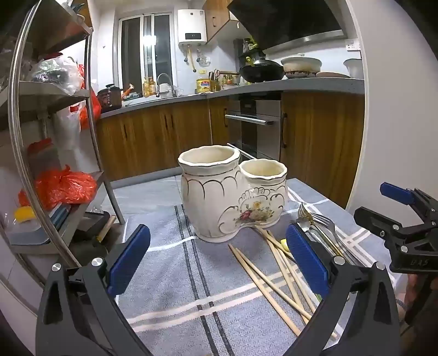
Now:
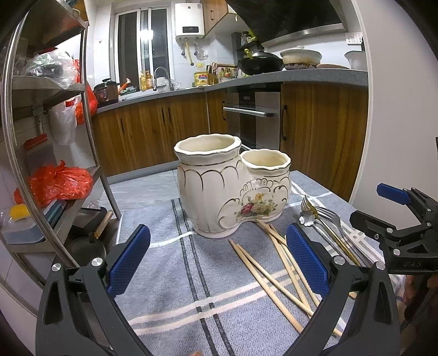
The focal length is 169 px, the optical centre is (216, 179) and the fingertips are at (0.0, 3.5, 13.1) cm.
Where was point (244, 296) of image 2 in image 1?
[241, 295]
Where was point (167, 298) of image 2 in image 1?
[170, 297]
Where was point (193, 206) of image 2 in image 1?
[195, 213]
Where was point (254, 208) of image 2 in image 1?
[252, 215]
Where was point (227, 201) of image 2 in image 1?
[227, 208]
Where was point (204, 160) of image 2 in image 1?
[206, 171]
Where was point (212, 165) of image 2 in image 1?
[213, 176]
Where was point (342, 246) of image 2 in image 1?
[336, 250]
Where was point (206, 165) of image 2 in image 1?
[207, 175]
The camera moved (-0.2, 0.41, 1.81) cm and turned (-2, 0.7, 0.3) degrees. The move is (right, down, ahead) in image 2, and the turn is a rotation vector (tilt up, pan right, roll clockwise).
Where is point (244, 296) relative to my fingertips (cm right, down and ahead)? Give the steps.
In image 1: (241, 295)
Lens distortion: too large to triangulate
Depth ≈ 15.4 cm
Right of the camera ≈ 3.1 cm
Down from the camera ≈ 13.0 cm
From the fingertips = (right, down, depth) − fingertips = (3.1, 13.0, 15.4) − (0.0, 3.5, 13.1) = (3.1, 9.5, 2.3) cm
Between the fingers? no
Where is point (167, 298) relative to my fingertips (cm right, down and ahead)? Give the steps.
In image 1: (170, 297)
Lens distortion: too large to triangulate
Depth ≈ 15.1 cm
Right of the camera ≈ -5.5 cm
Down from the camera ≈ 13.6 cm
From the fingertips = (right, down, depth) − fingertips = (-5.5, 13.6, 15.1) − (0.0, 3.5, 13.1) = (-5.5, 10.1, 2.0) cm
Between the fingers? no
